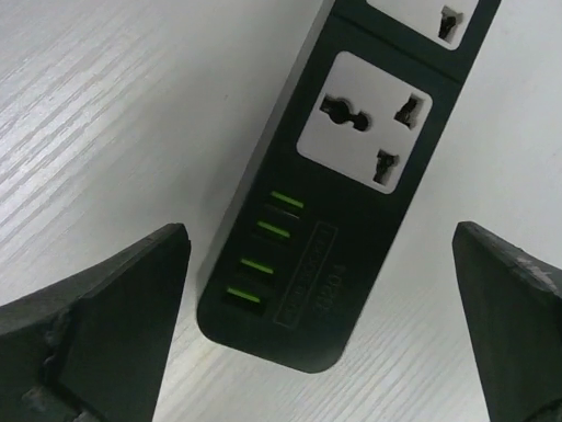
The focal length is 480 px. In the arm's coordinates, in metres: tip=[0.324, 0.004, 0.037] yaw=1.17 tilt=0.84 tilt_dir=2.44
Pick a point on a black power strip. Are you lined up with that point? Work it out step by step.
Black power strip: pixel (396, 38)
Going straight down, the gripper lands at: (321, 234)
Error right in the image ≈ 0.024 m
Error up in the image ≈ 0.061 m
Image right, in the arm's axes = (cos(yaw), sin(yaw)) = (cos(1.17), sin(1.17)) = (0.390, 0.921)
Image up, in the arm's axes = (-sin(yaw), cos(yaw)) = (-0.921, 0.390)
Move = error right × image right + error up × image up = 0.024 × (0.390, 0.921) + 0.061 × (-0.921, 0.390) = (-0.047, 0.046) m
Target = tip + move = (0.324, 0.004) + (-0.047, 0.046) = (0.277, 0.050) m
Distance to move = √((-0.047)² + 0.046²) = 0.066 m
Lined up (within 0.02 m)? 0.066 ≥ 0.02, so no
